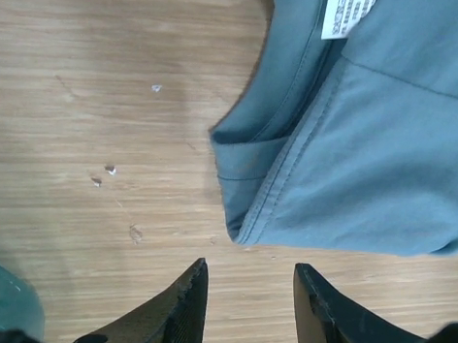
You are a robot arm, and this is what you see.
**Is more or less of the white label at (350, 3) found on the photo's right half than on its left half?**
more

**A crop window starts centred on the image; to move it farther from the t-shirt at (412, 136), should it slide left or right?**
left

